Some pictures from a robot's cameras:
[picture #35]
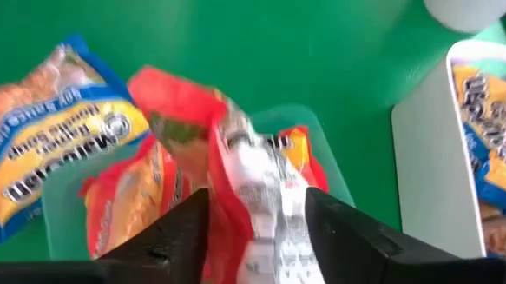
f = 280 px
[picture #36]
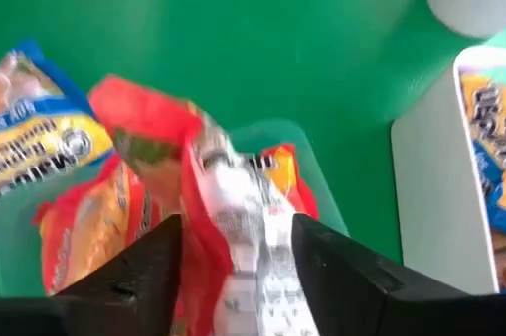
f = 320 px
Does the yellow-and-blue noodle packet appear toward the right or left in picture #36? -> right
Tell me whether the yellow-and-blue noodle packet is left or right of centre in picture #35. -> right
